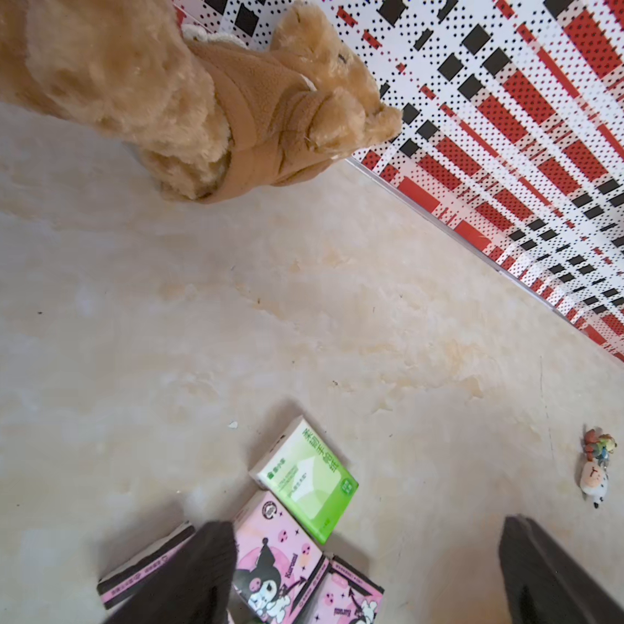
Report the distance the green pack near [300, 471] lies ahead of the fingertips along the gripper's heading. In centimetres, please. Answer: 14.4
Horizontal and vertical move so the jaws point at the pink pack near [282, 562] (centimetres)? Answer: left by 5.8, down by 16.3
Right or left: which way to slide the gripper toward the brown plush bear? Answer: left
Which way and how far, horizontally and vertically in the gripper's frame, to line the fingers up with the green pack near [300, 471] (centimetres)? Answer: left by 4.9, down by 13.0
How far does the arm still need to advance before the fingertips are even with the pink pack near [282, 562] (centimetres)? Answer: 9.8
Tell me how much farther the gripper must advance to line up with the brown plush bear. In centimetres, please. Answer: 22.1
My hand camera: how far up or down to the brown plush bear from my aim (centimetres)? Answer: up by 9.3
